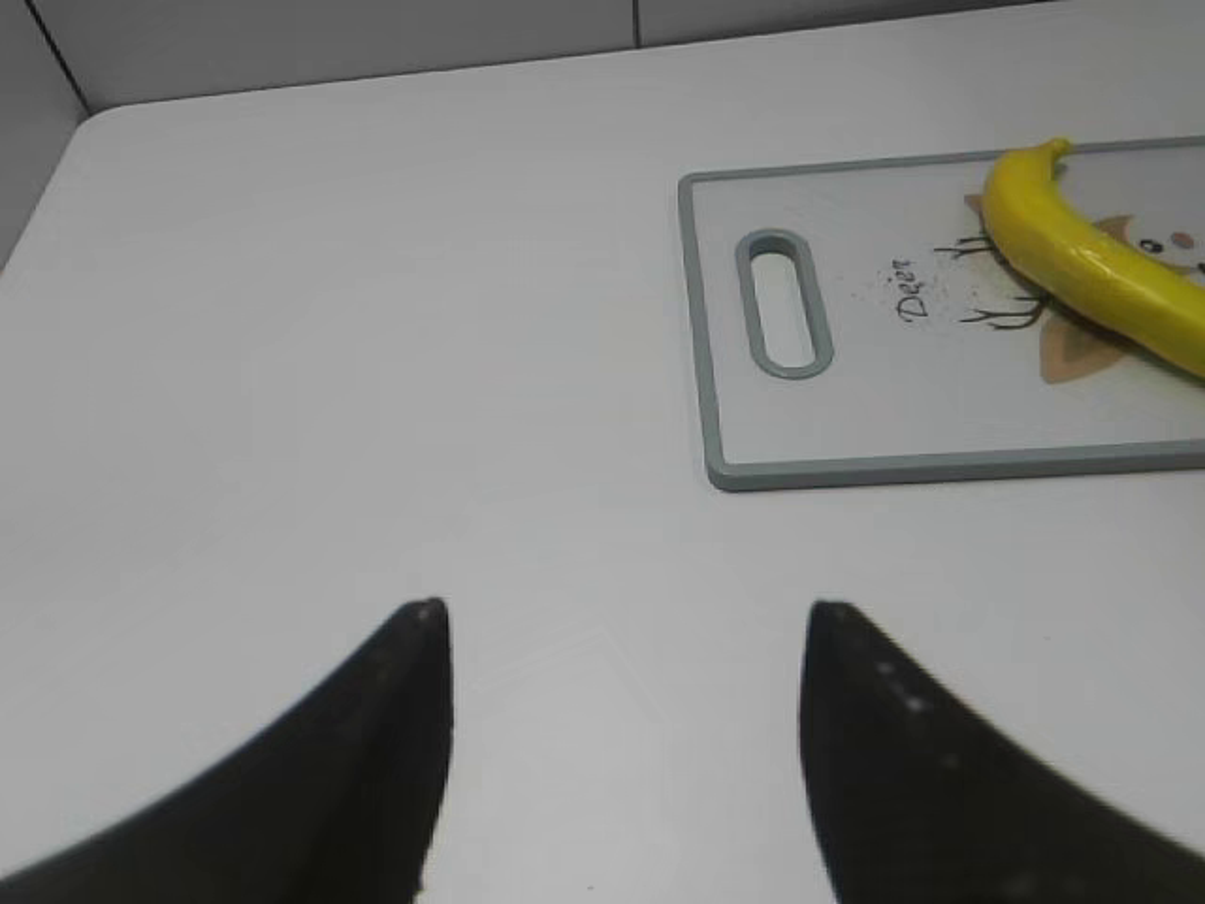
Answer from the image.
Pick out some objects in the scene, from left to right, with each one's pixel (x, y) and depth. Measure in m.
1. white cutting board: [917, 355]; 0.450 m
2. yellow banana: [1109, 283]; 0.431 m

